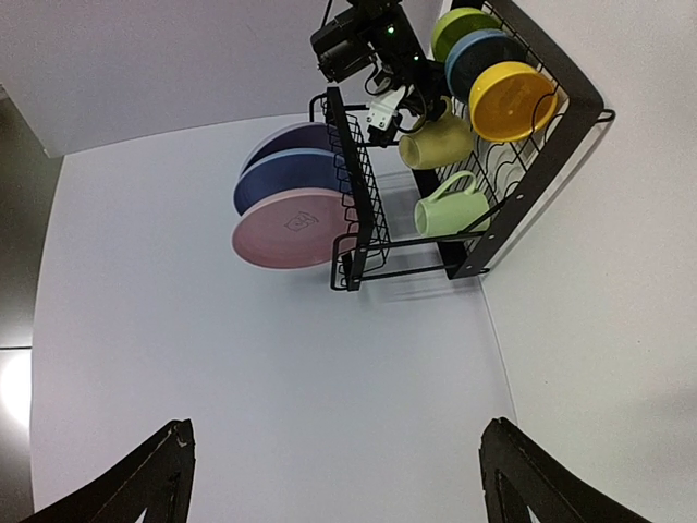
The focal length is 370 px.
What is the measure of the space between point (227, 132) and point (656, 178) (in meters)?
0.849

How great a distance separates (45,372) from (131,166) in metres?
0.511

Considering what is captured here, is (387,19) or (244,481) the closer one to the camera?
(387,19)

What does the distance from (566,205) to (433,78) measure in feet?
0.770

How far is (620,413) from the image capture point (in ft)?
1.024

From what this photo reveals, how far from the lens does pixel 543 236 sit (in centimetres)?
44.6

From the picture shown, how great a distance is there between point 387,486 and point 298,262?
0.395 m

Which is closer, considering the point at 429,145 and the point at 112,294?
the point at 429,145

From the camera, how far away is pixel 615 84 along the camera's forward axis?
0.275 meters

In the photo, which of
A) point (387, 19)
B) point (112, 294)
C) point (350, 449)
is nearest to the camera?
point (387, 19)

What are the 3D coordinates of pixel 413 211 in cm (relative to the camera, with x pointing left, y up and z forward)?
(-15.5, 8.9, 76.3)

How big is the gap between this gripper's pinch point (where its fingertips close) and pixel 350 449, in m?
0.527

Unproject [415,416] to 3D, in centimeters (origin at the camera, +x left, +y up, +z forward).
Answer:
(-12.9, -27.2, 57.8)

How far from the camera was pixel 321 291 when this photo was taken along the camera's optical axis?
2.212 feet

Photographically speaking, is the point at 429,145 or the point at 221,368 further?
the point at 221,368

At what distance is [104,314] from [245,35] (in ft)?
2.035

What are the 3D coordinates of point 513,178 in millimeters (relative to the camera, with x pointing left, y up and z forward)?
(-242, 106, 470)

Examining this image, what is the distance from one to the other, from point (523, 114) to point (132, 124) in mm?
837

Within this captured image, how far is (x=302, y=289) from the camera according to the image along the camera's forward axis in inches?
26.58

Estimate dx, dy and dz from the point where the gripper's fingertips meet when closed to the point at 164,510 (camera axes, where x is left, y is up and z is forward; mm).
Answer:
(45, -15, -18)

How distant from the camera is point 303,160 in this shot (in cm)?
47.4

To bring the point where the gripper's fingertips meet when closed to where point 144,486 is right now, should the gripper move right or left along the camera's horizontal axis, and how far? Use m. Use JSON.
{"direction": "left", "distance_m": 0.043}

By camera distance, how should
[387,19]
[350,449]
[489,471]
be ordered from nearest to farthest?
[489,471], [387,19], [350,449]

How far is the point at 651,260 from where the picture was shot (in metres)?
0.272

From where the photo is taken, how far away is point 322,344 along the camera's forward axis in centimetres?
63.0

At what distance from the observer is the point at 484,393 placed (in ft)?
1.957

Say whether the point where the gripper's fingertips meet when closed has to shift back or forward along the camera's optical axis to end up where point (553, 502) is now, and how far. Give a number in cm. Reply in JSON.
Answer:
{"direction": "back", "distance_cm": 3.8}
